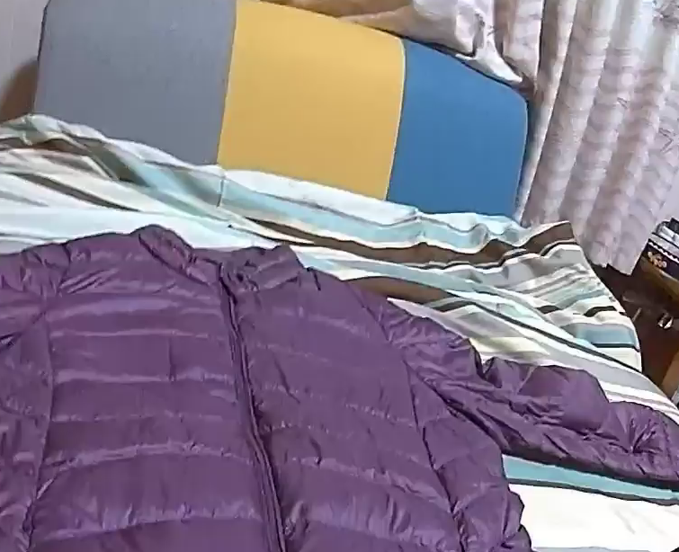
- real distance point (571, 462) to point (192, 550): 40.1 cm
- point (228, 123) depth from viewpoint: 110.2 cm
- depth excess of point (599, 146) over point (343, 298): 87.7 cm
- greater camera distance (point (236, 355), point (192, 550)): point (236, 355)
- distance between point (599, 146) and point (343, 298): 124.3 cm
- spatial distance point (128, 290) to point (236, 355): 12.0 cm
